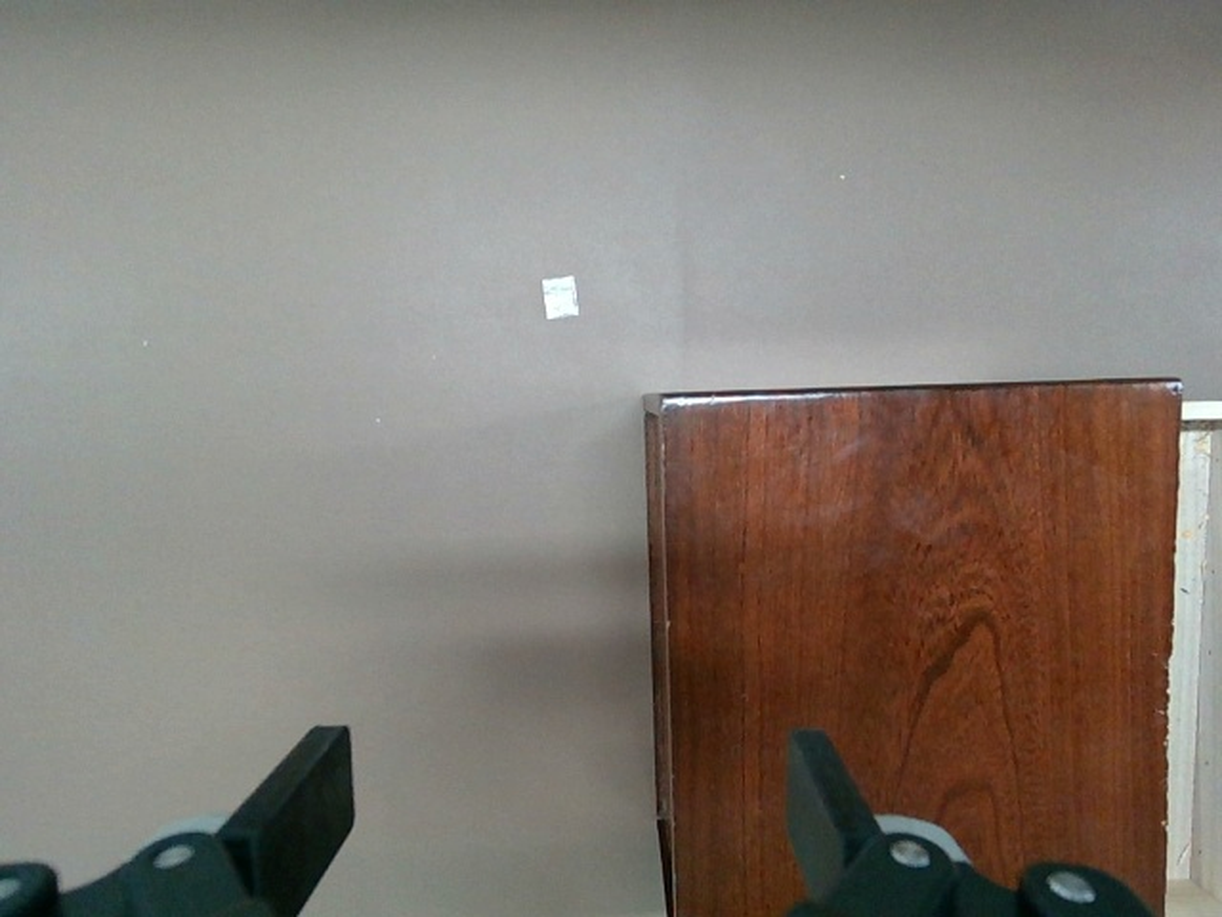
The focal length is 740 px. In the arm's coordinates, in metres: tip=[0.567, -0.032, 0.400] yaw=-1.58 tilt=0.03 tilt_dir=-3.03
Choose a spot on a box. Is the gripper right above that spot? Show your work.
Box: at (917, 631)
Where the gripper would land: (602, 487)
Offset right in the picture ≈ 0.159 m
Offset up in the picture ≈ -0.046 m
Picture right, in the arm's axes = (cos(yaw), sin(yaw)) = (cos(-1.58), sin(-1.58)) = (-0.009, -1.000)
Picture up, in the arm's axes = (-sin(yaw), cos(yaw)) = (1.000, -0.009)
Move = offset right * picture right + offset up * picture up = 0.159 * (-0.009, -1.000) + (-0.046) * (1.000, -0.009) = (-0.047, -0.159) m
New position = tip + move = (0.567, -0.032) + (-0.047, -0.159) = (0.520, -0.191) m
Distance to move = sqrt((-0.047)^2 + (-0.159)^2) = 0.166 m
Lined up (within 0.02 m)? 0.166 >= 0.02, so no
